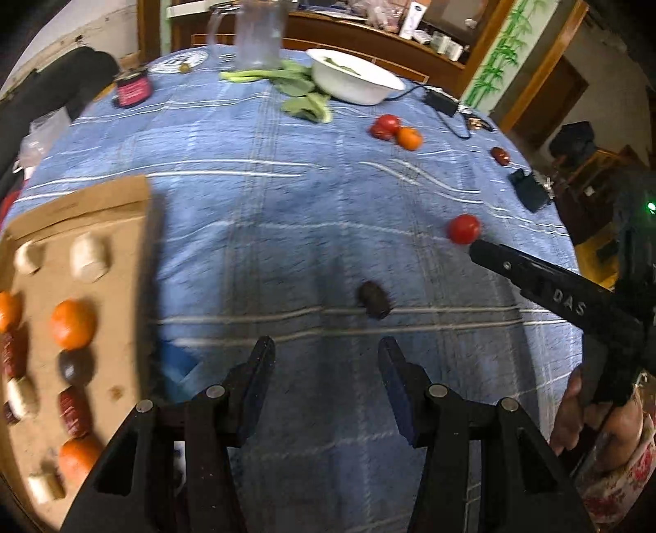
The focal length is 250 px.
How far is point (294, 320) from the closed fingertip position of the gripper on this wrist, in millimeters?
34

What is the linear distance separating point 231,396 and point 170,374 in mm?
81

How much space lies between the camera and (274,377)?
13.8 centimetres

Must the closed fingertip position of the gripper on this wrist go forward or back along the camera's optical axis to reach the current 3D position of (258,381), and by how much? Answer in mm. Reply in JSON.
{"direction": "back", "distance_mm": 41}

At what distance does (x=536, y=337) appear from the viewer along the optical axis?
20.0cm

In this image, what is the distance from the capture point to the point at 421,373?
0.084 m

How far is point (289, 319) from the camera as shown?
0.156 meters

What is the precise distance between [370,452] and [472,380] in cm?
10.0

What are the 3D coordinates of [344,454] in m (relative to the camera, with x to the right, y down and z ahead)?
(0.011, 0.108, 0.124)

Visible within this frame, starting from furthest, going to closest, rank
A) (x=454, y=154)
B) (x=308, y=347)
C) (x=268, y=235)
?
(x=454, y=154) → (x=268, y=235) → (x=308, y=347)

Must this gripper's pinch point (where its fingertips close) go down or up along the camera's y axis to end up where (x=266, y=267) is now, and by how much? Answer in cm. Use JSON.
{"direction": "up", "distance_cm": 4.1}

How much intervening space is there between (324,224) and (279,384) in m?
0.122

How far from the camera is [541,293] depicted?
9.5 cm

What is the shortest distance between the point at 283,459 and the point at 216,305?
10.3 centimetres

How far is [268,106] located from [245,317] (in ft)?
0.825

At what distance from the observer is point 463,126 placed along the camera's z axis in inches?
15.40

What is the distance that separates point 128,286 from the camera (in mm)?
135

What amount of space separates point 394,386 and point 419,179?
0.233 meters

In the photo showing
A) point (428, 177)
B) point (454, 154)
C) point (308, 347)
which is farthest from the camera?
point (454, 154)

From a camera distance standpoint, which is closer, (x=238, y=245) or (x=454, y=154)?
(x=238, y=245)

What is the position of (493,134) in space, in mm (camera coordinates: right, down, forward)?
(392, -335, 428)

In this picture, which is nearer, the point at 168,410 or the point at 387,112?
the point at 168,410

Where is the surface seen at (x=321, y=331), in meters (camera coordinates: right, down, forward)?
(-0.004, 0.035, 0.157)

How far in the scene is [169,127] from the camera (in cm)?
19.1

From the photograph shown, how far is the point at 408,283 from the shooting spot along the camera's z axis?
19.0 cm

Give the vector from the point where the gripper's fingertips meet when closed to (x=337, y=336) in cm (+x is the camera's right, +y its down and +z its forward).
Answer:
(0.7, 0.4, 2.8)
